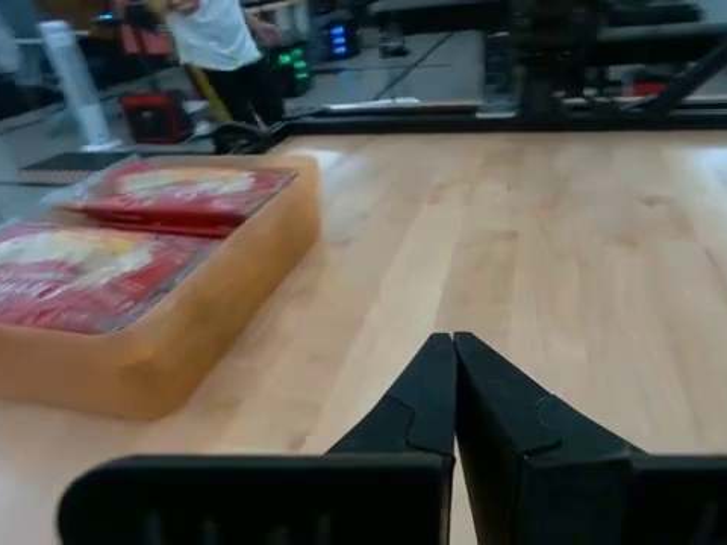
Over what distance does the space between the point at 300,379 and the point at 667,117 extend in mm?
557

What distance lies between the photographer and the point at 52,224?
14.37 inches

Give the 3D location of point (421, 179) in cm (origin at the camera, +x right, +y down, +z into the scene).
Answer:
(6.5, -10.2, 53.6)

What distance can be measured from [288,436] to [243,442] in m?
0.023

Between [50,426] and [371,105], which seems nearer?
[50,426]

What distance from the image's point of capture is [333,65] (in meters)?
5.350

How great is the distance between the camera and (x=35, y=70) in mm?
4665

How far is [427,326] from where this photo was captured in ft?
1.041

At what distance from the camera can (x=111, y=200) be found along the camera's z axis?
1.275 ft

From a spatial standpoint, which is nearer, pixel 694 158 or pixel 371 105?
pixel 694 158

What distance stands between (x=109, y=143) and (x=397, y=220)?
172.45 inches

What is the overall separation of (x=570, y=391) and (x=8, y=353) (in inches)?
11.77

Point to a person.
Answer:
(221, 46)

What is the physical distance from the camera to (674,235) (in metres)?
0.369

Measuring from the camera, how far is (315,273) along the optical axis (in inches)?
15.52

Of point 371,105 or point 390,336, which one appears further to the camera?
point 371,105

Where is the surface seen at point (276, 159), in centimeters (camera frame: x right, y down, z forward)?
(-7.6, -9.9, 44.2)

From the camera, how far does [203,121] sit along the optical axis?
4.034 m
